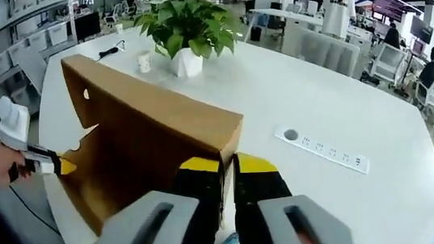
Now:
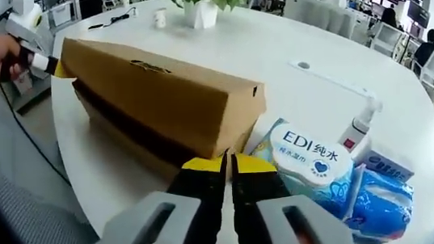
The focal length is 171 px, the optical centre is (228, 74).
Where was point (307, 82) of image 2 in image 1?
[289, 161]
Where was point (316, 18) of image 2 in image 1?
[315, 52]
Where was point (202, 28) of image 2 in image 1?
[186, 77]
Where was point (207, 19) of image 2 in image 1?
[191, 67]
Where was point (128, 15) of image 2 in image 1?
[117, 49]
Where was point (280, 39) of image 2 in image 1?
[270, 93]
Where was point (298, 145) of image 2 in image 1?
out of view
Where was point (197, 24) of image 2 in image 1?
[181, 73]
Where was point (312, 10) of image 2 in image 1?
[311, 44]
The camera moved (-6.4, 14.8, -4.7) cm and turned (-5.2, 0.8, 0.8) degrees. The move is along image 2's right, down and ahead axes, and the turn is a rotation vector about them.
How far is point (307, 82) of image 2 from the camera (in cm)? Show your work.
In image 1: (289, 161)
Lens distortion: too large to triangulate
Estimated depth ≈ 40.5 cm
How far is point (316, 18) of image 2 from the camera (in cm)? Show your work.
In image 1: (315, 52)
Lens distortion: too large to triangulate
Estimated depth ≈ 98.7 cm
